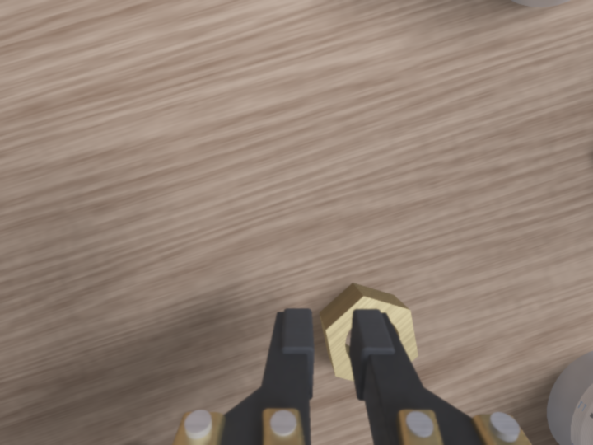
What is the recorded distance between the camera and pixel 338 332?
15.2 centimetres

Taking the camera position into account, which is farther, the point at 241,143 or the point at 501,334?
the point at 501,334

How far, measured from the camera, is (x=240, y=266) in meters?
0.165

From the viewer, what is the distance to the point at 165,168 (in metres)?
0.157

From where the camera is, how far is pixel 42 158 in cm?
15.2

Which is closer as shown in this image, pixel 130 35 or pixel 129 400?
pixel 130 35

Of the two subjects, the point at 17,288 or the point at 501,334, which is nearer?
the point at 17,288

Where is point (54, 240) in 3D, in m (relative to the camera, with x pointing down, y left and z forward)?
(0.008, 0.109, 0.157)

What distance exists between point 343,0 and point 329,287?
0.131m

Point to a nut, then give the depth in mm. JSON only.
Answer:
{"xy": [342, 322], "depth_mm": 151}

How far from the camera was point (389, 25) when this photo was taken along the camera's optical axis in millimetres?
157

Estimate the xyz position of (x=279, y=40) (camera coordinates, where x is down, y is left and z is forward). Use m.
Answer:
(-0.081, 0.007, 0.154)

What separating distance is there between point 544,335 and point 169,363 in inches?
7.63

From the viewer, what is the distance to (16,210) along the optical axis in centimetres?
15.4

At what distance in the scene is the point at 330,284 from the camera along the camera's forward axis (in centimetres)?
17.0

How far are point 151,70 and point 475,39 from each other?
0.147m

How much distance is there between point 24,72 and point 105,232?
75 millimetres

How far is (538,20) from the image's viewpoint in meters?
0.162
